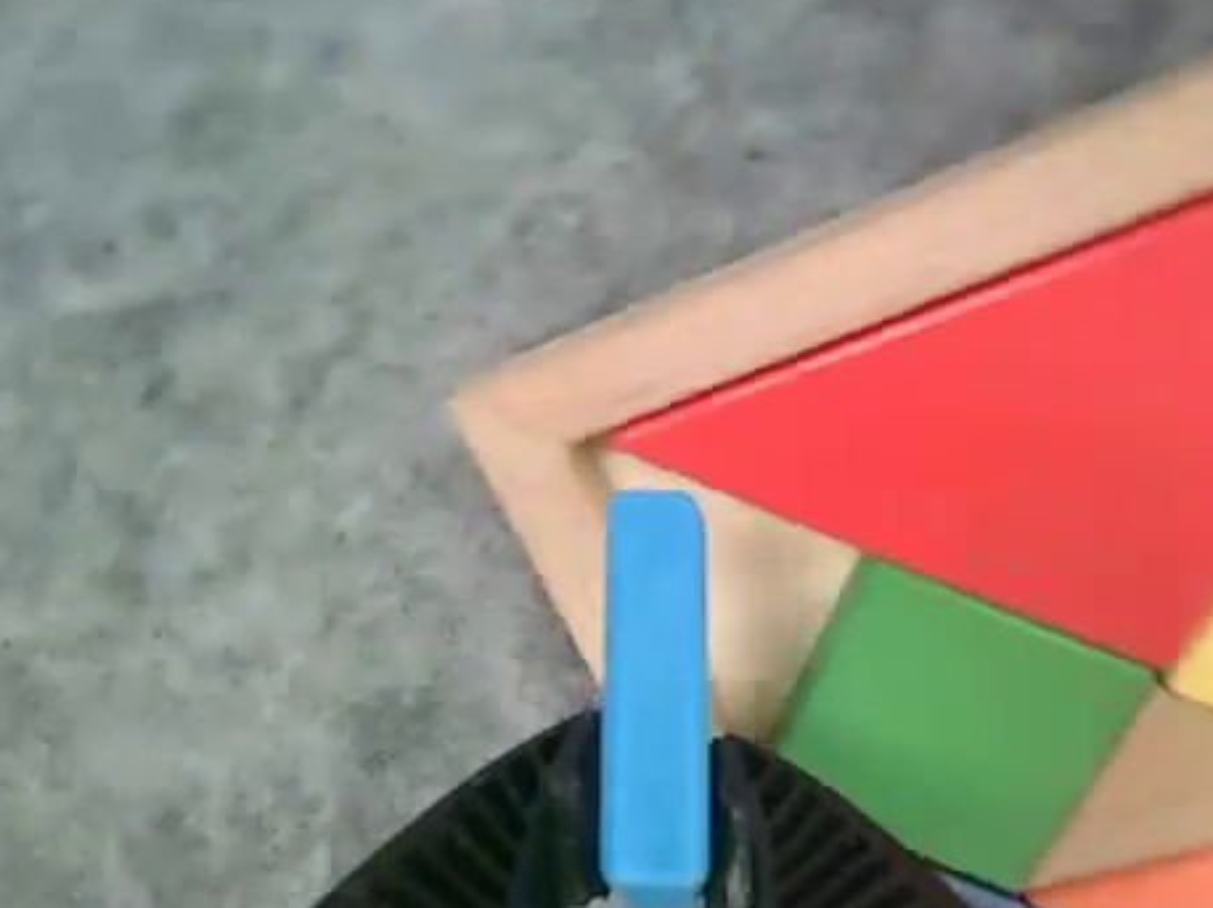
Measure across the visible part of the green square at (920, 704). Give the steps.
Actual size ≈ 3.8 cm
Edges: (817, 653), (1089, 789)
Size in the image = √((1089 - 817)² + (789 - 653)²) = 304 px
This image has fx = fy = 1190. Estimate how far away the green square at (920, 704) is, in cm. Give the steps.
Depth = focal length × actual size / size in the image = 1190 × 3.8 / 304 = 14.9 cm
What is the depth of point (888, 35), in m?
0.120
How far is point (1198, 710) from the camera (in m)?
0.142
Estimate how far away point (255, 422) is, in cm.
14.3
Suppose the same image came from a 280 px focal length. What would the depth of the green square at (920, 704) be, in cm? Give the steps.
Depth = focal length × actual size / size in the image = 280 × 3.8 / 304 = 3.5 cm
